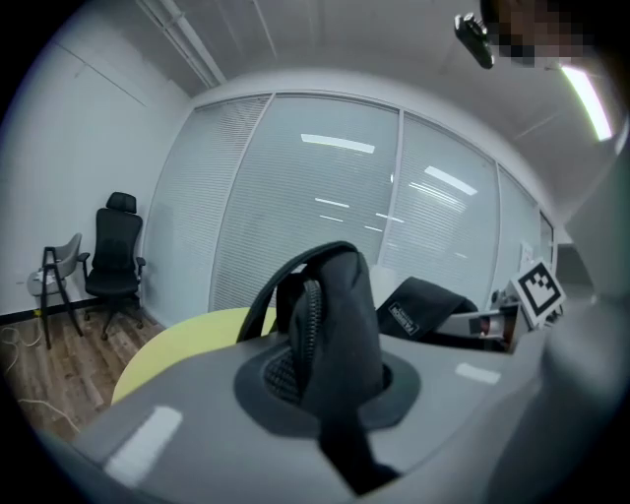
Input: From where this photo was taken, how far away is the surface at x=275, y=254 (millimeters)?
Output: 917
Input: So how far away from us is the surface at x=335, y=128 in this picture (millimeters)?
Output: 910
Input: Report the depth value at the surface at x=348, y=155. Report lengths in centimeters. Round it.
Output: 90
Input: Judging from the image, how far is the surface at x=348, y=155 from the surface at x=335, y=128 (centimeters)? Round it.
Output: 27
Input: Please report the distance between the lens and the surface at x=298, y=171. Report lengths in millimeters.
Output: 920
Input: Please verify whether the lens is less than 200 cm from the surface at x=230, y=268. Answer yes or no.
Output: Yes
